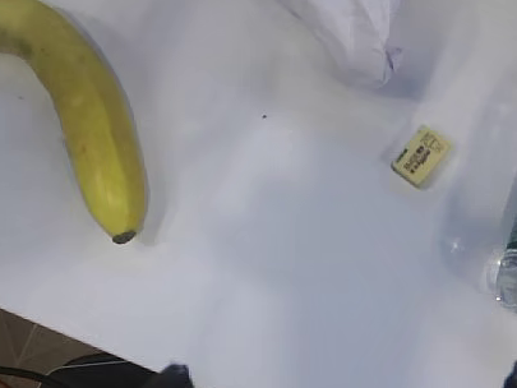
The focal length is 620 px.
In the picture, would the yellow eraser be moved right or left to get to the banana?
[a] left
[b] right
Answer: [a]
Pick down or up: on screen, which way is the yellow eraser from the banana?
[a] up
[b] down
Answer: [b]
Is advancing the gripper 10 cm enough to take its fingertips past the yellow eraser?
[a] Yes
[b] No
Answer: [b]
